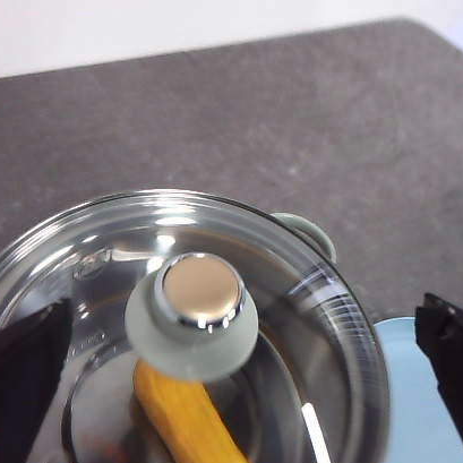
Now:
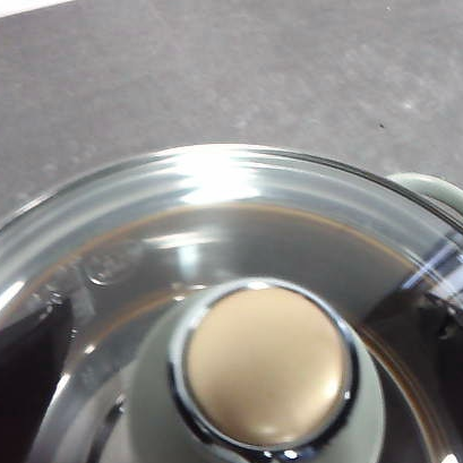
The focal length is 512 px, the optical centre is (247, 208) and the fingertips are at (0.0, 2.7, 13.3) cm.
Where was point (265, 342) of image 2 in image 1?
[200, 280]
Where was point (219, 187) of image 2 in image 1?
[165, 216]
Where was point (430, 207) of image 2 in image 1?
[296, 234]
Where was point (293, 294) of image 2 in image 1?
[215, 260]
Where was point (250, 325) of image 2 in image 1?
[194, 272]
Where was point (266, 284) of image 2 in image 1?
[203, 255]
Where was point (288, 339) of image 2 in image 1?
[211, 279]
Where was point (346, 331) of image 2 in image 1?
[240, 280]
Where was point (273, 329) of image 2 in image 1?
[204, 275]
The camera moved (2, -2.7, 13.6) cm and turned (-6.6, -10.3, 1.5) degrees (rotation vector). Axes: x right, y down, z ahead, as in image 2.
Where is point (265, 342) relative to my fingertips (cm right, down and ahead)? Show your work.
Match in image 1: (200, 280)
Lens distortion: small
With the camera's turn undone = (200, 280) rotated by (6.6, 10.3, -1.5) degrees = (294, 220)
Shift in y = 220 - 342 = -122 px
Pixels from centre = 220 - 208 = 12 px
Depth = (focal length * move down - pixels from centre * move ahead) / shift = (512 * (-2.7) - 12 * 13.6) / (-122) = (-1382.4 - 163.2) / (-122) = -1545.6 / (-122) = 12.7 cm
Right of the camera = (x - centre x) * depth / focal length = (265 - 247) * 12.7 / 512 = 0.4 cm
Down from the camera = (y - centre y) * depth / focal length = (342 - 208) * 12.7 / 512 = 3.3 cm
From the fingertips = (right, down, depth) - fingertips = (0.4, 3.3, 12.7) - (0.0, 2.7, 13.3) = (0.4, 0.6, -0.6) cm
Between the fingers? yes
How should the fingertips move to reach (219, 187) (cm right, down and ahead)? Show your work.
Match in image 1: (165, 216)
Lens distortion: small
With the camera's turn undone = (165, 216) rotated by (6.6, 10.3, -1.5) degrees = (257, 158)
Shift in x = 257 - 219 = 38 px
Pixels from centre = 257 - 247 = 10 px
Depth = (focal length * move right - pixels from centre * move ahead) / shift = (512 * 2 - 10 * 13.6) / 38 = (1024 - 136) / 38 = 888 / 38 = 23.4 cm
Right of the camera = (x - centre x) * depth / focal length = (219 - 247) * 23.4 / 512 = -1.3 cm
Down from the camera = (y - centre y) * depth / focal length = (187 - 208) * 23.4 / 512 = -1.0 cm
From the fingertips = (right, down, depth) - fingertips = (-1.3, -1.0, 23.4) - (0.0, 2.7, 13.3) = (-1.3, -3.7, 10.1) cm
Between the fingers? no
